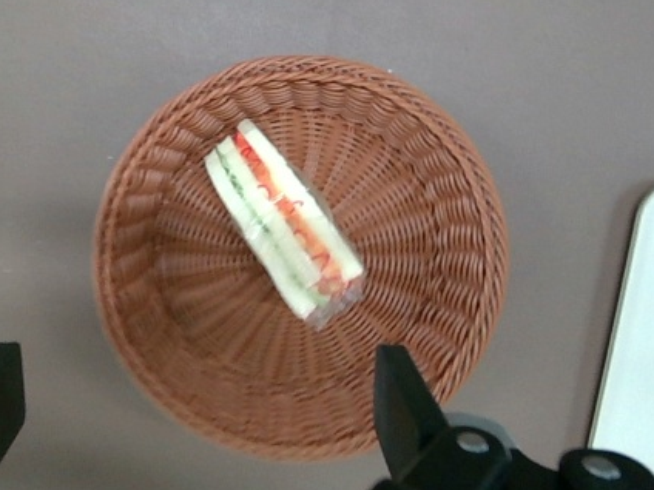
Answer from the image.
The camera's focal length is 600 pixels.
Looking at the image, does the sandwich sit to the right of the end effector?
Answer:
Yep.
distance left right from fingers to the round reddish-brown wicker basket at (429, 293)? A rough figure will do. Write numbers in words.
Answer:
Right by one hundred fifty-four millimetres.
